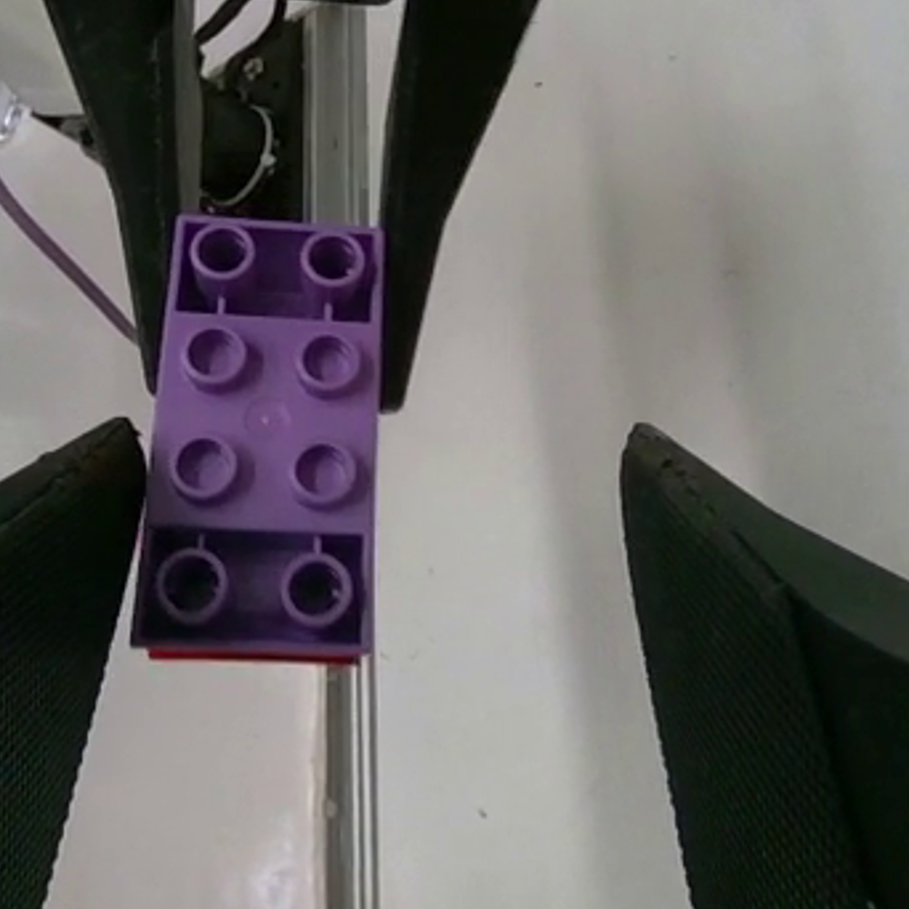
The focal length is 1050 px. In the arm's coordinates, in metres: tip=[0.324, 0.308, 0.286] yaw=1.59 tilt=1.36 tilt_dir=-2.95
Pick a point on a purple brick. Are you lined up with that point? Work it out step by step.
Purple brick: at (259, 516)
Going straight down, the gripper lands at: (379, 447)
Error right in the image ~ -0.010 m
Error up in the image ~ -0.011 m
Image right, in the arm's axes = (cos(yaw), sin(yaw)) = (cos(1.59), sin(1.59)) = (-0.019, 1.000)
Image up, in the arm's axes = (-sin(yaw), cos(yaw)) = (-1.000, -0.019)
Move = error right * image right + error up * image up = -0.010 * (-0.019, 1.000) + (-0.011) * (-1.000, -0.019) = (0.011, -0.010) m
Target = tip + move = (0.324, 0.308) + (0.011, -0.010) = (0.335, 0.298) m
Length of the move = sqrt(0.011**2 + (-0.010)**2) = 0.015 m
Lined up (within 0.02 m)? 0.015 < 0.02, so yes
